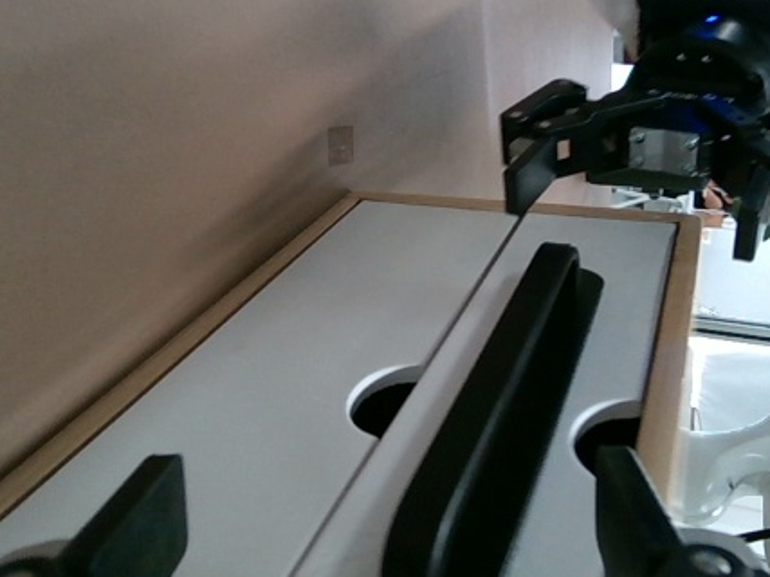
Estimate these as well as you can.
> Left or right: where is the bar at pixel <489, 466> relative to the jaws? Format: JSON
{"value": "right"}
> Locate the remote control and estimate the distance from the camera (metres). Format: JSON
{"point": null, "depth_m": null}
